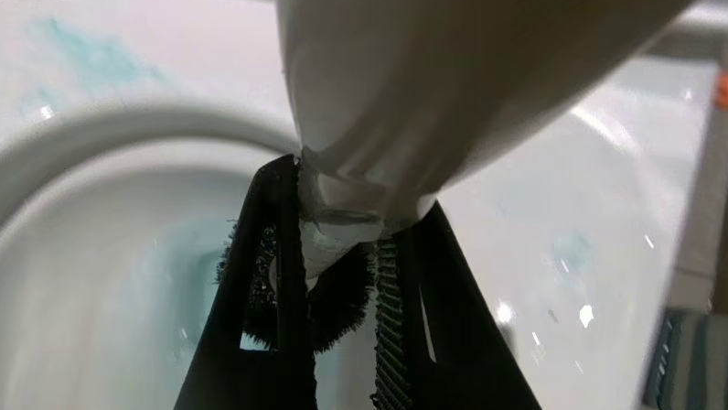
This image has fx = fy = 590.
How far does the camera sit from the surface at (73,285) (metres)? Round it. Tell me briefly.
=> Roughly 0.33 meters.
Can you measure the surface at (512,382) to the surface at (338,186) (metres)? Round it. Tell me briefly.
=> Just about 0.04 meters.
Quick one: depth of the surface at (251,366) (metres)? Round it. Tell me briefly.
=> I'd say 0.08 meters.
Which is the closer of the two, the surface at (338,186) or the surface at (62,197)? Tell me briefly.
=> Looks like the surface at (338,186).
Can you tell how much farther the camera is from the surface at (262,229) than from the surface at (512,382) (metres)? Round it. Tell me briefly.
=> Just about 0.02 meters.
